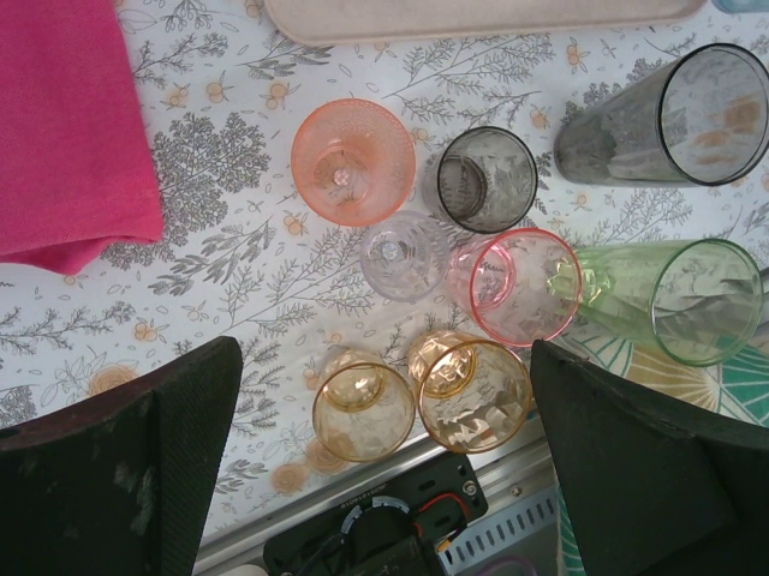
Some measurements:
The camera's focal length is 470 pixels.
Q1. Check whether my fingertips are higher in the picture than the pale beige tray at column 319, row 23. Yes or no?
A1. no

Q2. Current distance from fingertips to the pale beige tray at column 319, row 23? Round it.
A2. 12 in

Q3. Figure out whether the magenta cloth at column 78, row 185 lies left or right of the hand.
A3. left

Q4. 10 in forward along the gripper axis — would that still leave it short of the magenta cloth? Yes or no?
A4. no

